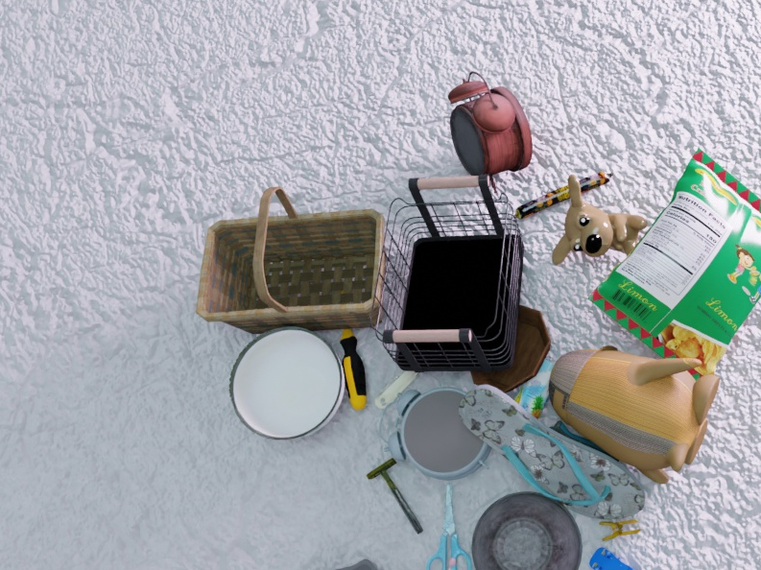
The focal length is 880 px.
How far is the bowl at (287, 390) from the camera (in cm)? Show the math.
Edges: (229, 384), (344, 384)
True size ≈ 15.6 cm
Size in pixels = 344 - 229 = 115 px
Depth = focal length × true size / size in pixels = 880 × 15.6 / 115 = 119.4 cm
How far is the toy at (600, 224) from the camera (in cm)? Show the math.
Edges: (565, 221), (647, 221)
True size ≈ 11.2 cm
Size in pixels = 647 - 565 = 82 px
Depth = focal length × true size / size in pixels = 880 × 11.2 / 82 = 120.2 cm
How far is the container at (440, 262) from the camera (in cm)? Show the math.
Edges: (449, 177), (449, 370)
True size ≈ 25.3 cm
Size in pixels = 370 - 177 = 193 px
Depth = focal length × true size / size in pixels = 880 × 25.3 / 193 = 115.4 cm
